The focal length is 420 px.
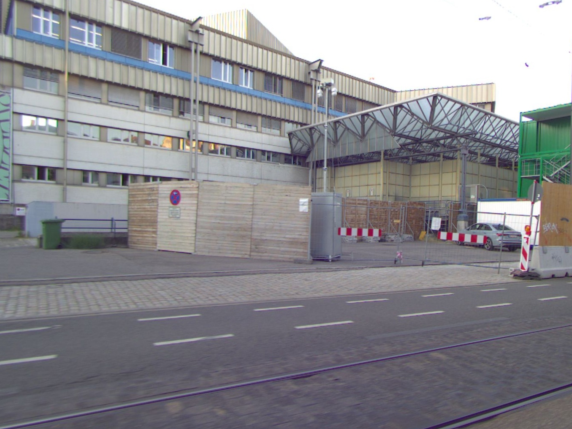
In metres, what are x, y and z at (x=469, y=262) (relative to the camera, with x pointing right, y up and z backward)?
(7.21, -1.79, -15.86)

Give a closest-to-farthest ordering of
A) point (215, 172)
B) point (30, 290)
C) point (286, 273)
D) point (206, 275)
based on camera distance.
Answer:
1. point (30, 290)
2. point (206, 275)
3. point (286, 273)
4. point (215, 172)

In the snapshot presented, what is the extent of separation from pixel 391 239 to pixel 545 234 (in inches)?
509

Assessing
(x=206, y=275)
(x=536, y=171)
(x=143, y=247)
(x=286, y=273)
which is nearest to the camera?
(x=206, y=275)

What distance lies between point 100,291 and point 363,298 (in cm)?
527

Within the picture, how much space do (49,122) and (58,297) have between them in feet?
77.9

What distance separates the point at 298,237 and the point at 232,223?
2346 mm

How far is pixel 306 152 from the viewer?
3957 centimetres

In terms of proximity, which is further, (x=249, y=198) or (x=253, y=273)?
(x=249, y=198)

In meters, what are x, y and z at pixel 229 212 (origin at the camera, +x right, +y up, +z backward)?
(-1.91, 0.06, -14.52)

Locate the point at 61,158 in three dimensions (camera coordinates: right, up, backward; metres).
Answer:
(-14.26, 3.45, -27.79)

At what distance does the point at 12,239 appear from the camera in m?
17.6

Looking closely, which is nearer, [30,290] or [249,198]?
[30,290]

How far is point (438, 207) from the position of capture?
27665 millimetres

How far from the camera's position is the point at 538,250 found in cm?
1295

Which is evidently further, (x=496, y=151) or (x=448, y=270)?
(x=496, y=151)

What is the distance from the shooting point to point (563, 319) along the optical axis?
651 centimetres

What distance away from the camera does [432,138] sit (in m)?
29.3

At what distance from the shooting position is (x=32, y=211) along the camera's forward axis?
19229 millimetres

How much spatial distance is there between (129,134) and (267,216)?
22.0 meters

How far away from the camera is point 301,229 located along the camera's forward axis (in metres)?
14.0

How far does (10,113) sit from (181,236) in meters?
18.7

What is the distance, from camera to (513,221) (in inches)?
948
